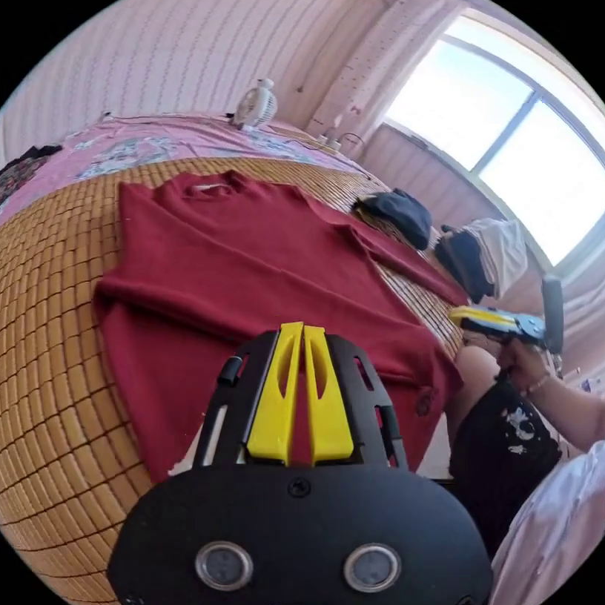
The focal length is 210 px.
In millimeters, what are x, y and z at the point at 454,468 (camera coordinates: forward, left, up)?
(248, -291, -308)

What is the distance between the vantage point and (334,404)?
7.2cm

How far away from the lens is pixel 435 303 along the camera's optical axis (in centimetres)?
43.9

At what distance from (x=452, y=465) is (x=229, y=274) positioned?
51.6cm

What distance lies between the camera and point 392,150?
127.9 centimetres

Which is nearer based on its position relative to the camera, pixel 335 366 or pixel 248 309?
pixel 335 366

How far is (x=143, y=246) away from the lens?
8.72 inches

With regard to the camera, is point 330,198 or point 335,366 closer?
point 335,366

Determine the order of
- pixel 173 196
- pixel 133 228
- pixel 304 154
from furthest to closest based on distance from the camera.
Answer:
pixel 304 154, pixel 173 196, pixel 133 228

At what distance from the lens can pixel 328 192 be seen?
0.581m

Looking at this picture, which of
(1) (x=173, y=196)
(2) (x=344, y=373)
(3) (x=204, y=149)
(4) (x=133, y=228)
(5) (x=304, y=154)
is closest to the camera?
(2) (x=344, y=373)

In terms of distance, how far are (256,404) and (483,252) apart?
71.8 cm

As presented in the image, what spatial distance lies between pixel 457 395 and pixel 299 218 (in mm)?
470

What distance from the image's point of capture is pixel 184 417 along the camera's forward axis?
0.144 metres

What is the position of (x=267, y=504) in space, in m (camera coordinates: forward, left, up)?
(0.036, 0.009, -0.050)

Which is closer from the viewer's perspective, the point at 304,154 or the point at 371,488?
the point at 371,488

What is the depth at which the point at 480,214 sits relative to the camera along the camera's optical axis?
3.470 feet

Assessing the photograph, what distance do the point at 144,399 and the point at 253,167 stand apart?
0.600 metres

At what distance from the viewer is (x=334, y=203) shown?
0.540m

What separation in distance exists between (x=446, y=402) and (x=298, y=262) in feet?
1.109

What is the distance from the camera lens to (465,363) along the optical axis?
1.140ft

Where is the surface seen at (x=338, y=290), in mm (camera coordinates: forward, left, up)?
(309, -54, 19)

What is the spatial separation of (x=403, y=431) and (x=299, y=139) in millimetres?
1359
